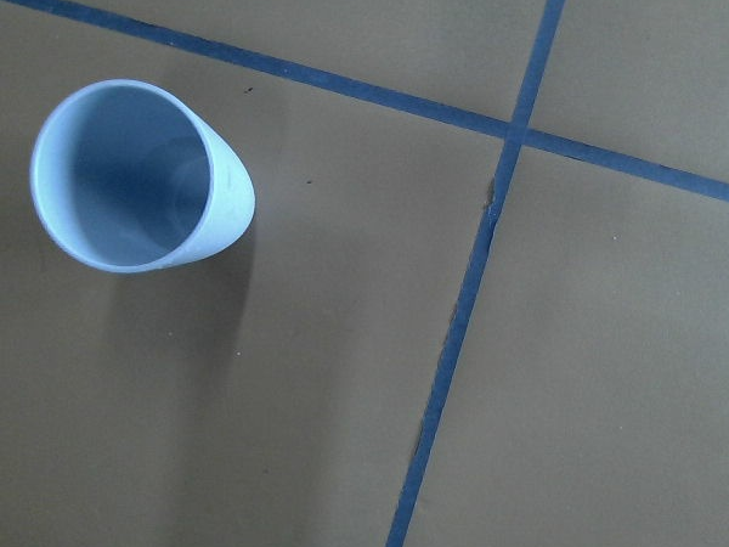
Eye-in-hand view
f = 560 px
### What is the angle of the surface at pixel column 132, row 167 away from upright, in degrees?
6°

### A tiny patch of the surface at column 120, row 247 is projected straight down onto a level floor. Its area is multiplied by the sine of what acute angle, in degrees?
3°

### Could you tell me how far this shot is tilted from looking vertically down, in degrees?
5°

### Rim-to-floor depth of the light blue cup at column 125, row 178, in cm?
10 cm

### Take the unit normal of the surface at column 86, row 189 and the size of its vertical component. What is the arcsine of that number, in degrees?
3°

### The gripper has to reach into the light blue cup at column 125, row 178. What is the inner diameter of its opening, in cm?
7 cm

